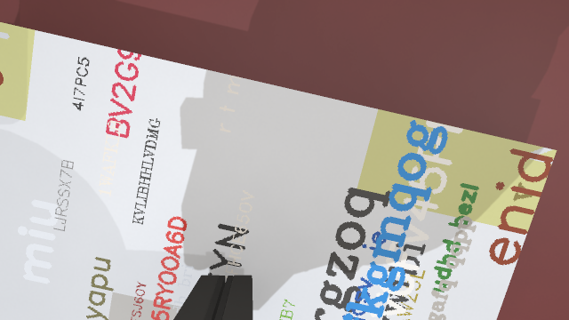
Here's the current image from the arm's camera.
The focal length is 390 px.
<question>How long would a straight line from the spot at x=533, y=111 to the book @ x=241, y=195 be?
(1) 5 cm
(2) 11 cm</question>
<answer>2</answer>
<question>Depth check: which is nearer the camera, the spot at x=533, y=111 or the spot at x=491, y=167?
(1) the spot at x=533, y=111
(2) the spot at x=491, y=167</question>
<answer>2</answer>
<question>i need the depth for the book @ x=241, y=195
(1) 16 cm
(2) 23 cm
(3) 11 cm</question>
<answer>3</answer>
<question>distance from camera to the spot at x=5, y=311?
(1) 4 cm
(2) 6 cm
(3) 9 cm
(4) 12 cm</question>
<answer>4</answer>
